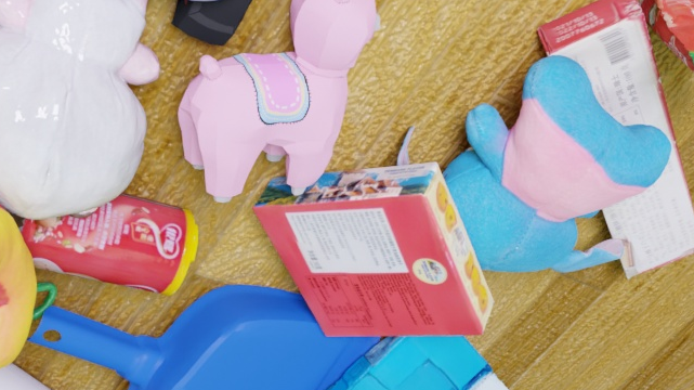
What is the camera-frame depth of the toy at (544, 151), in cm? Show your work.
Edges: (445, 168), (665, 166)
Physical size across the line of sight ≈ 16.7 cm
Size in the image = √((665 − 445)² + (168 − 166)²) = 220 px
Focal length ≈ 990 px
Depth = focal length × physical size / size in the image = 990 × 16.7 / 220 = 75.2 cm
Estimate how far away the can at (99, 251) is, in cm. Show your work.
Edges: (22, 221), (195, 257)
Physical size across the line of sight ≈ 12.7 cm
Size in the image = √((195 − 22)² + (257 − 221)²) = 177 px
Depth = focal length × physical size / size in the image = 990 × 12.7 / 177 = 71.0 cm
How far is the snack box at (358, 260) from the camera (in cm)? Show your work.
Edges: (254, 207), (483, 330)
Physical size across the line of sight ≈ 19.8 cm
Size in the image = √((483 − 254)² + (330 − 207)²) = 260 px
Depth = focal length × physical size / size in the image = 990 × 19.8 / 260 = 75.4 cm
